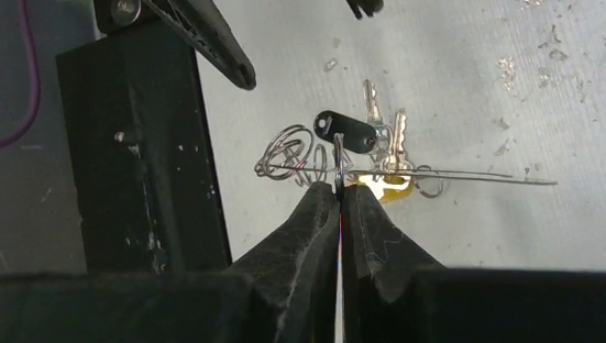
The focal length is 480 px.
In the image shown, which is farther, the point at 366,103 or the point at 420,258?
the point at 366,103

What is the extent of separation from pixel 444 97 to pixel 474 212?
79 mm

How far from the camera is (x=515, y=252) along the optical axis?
0.299 m

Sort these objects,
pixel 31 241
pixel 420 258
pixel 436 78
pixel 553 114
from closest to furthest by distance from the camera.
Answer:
pixel 420 258
pixel 553 114
pixel 436 78
pixel 31 241

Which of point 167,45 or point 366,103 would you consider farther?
point 167,45

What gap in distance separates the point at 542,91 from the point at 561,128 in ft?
0.085

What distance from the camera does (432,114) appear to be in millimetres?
317

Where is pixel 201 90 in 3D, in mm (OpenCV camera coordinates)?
(-80, -65, 388)

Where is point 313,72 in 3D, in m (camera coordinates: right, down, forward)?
(0.009, -0.073, 0.349)

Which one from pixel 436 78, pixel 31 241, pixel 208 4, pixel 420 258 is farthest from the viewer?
pixel 31 241

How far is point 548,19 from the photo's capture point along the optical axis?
0.288 meters

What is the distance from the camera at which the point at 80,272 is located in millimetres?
431

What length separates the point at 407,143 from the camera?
12.76 inches

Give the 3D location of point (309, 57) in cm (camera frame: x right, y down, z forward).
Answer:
(0.5, -8.4, 35.0)

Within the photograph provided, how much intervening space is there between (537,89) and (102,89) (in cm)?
34.5

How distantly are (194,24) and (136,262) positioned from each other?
1.064 ft

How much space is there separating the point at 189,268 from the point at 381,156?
6.96 inches

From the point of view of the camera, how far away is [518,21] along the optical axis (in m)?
0.295

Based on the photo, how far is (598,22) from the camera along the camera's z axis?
27.7cm

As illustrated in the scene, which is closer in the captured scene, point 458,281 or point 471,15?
point 458,281

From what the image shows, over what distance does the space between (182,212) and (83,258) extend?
107mm

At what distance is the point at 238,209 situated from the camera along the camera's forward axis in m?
0.374

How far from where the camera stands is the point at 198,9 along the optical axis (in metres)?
0.123
